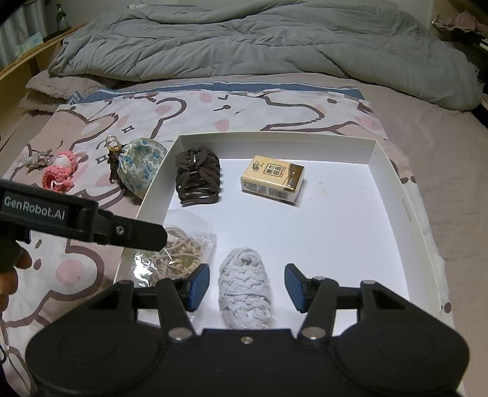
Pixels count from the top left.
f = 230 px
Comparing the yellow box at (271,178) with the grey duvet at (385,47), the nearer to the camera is the yellow box.
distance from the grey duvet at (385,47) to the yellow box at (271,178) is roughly 833 millimetres
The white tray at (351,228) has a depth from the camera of 270 millimetres.
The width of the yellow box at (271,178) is 76 millimetres.
